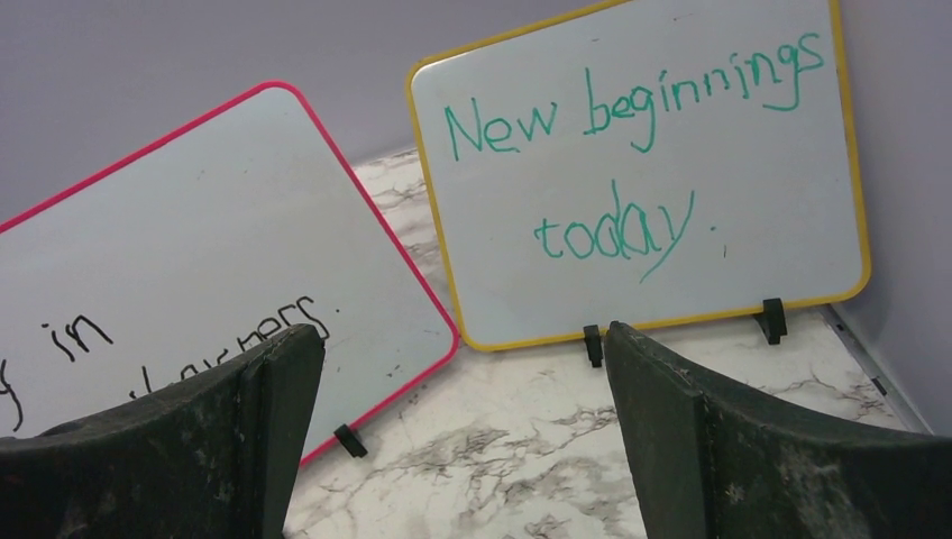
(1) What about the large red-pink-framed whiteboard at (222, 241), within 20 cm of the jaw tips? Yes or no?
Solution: no
